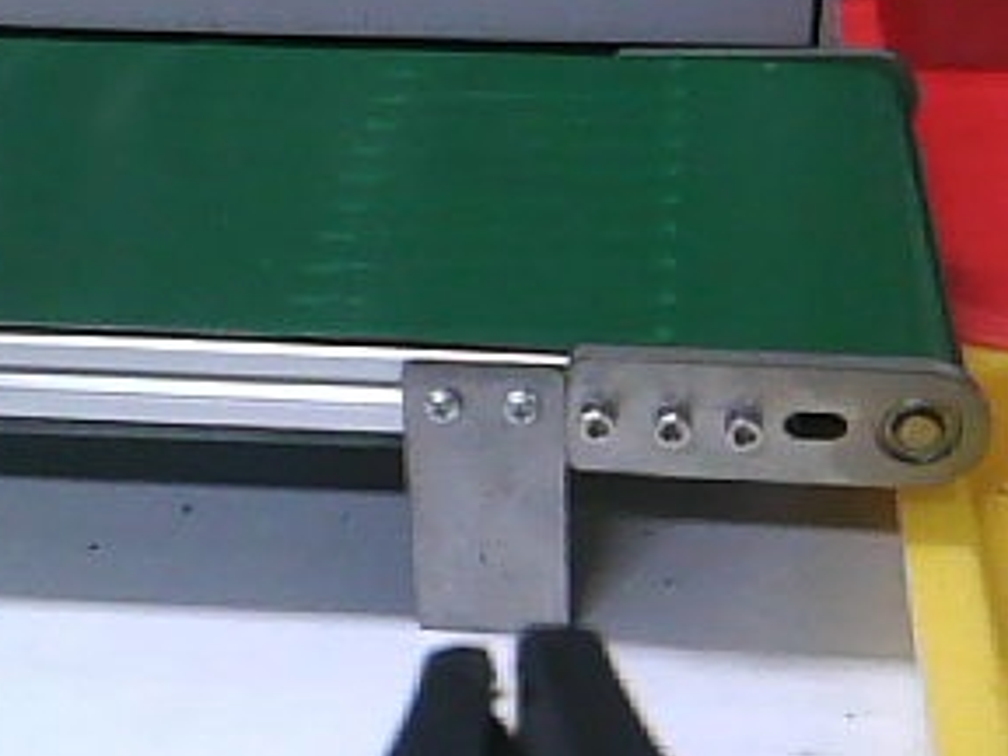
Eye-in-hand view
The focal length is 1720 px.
Jaw opening for the metal bracket seen at (488,467)?
Answer:
0.032m
I'm trying to figure out if the metal bracket seen at (488,467) or the green conveyor belt seen at (194,187) is closer to the camera. Which?
Answer:
The metal bracket
